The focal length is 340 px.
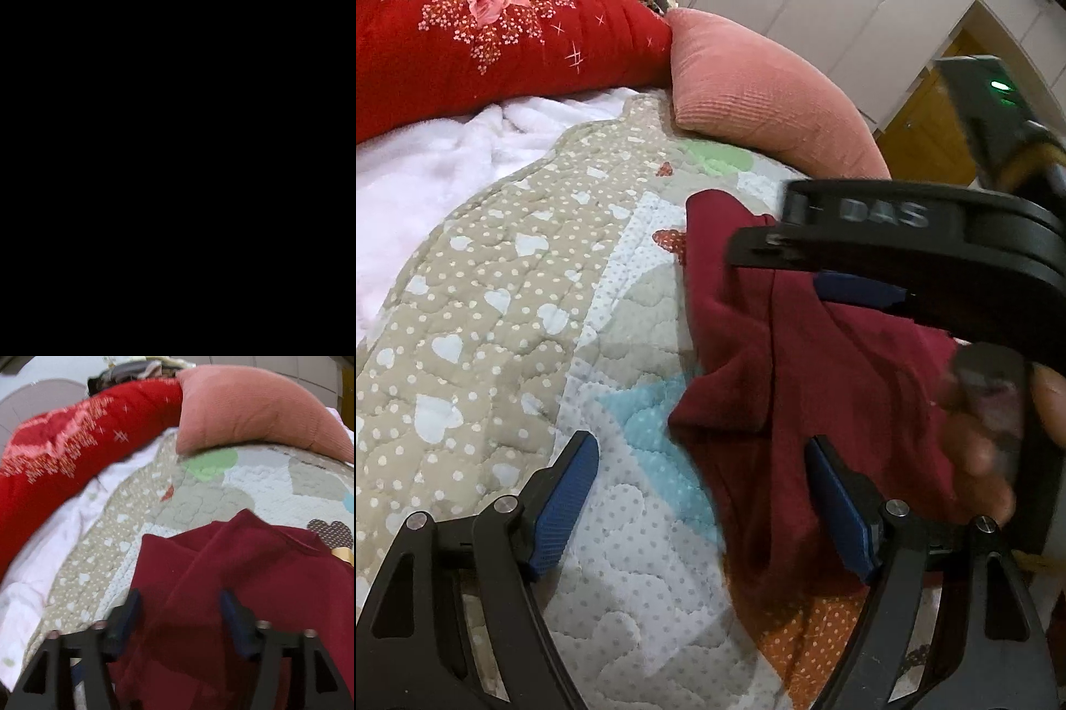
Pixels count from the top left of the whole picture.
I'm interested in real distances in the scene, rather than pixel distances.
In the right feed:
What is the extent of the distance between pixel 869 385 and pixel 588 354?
131 mm

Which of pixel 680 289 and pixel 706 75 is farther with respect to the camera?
pixel 706 75

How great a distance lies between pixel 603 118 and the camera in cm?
27.2

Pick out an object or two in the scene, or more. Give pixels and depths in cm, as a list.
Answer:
- maroon garment (759, 382): 12.6 cm
- quilt (475, 349): 10.2 cm

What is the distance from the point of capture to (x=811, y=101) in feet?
1.053

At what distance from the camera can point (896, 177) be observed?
2248 mm

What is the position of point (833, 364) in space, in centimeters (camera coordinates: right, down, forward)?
(5.7, 0.4, 14.9)

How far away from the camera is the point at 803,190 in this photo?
9.1cm

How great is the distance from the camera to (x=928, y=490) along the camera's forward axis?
136mm

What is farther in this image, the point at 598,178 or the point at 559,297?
the point at 598,178

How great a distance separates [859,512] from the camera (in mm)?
74

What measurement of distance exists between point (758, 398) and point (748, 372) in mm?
11

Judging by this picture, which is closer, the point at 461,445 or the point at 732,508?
the point at 461,445

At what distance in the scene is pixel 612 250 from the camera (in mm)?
169

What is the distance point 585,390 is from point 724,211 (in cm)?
12.4

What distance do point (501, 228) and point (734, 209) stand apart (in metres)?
0.128

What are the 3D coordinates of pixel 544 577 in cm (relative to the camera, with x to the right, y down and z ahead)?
(-4.8, 6.5, 7.5)

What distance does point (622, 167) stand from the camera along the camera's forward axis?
0.228 m
